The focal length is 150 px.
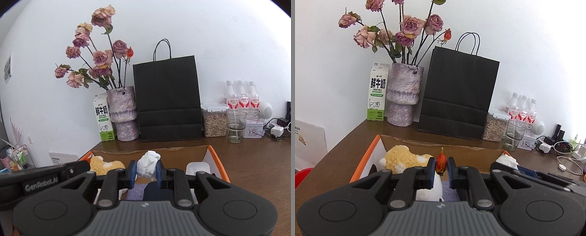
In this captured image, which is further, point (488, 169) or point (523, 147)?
point (523, 147)

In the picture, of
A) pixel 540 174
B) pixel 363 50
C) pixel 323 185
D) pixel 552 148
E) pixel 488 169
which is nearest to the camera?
pixel 540 174

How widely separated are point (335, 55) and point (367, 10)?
0.271 m

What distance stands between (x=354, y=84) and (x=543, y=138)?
41.09 inches

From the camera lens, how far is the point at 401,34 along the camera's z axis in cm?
37.5

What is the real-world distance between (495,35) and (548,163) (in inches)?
23.92

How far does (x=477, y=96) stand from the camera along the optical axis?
0.533 metres

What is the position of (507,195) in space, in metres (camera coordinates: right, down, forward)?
(0.033, 0.039, 0.061)

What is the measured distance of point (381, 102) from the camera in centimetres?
55.0

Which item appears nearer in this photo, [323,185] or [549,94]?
[323,185]

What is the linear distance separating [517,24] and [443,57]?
433 millimetres

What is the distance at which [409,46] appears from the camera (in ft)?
1.415

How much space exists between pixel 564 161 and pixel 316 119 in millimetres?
1365

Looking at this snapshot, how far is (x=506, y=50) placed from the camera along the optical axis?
0.583 metres

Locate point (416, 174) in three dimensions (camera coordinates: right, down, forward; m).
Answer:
(-0.016, 0.037, 0.091)

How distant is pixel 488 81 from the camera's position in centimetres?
51.5

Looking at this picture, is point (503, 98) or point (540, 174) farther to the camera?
point (503, 98)

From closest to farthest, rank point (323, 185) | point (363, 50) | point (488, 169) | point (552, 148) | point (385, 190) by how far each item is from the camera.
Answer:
point (385, 190) < point (323, 185) < point (488, 169) < point (363, 50) < point (552, 148)

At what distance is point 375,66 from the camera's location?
1.694ft

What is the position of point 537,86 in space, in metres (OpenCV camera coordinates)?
(0.498, -0.166, 0.637)

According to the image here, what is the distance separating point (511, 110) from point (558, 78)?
40.6 centimetres

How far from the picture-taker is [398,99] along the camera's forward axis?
514 mm

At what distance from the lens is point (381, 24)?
0.522 meters
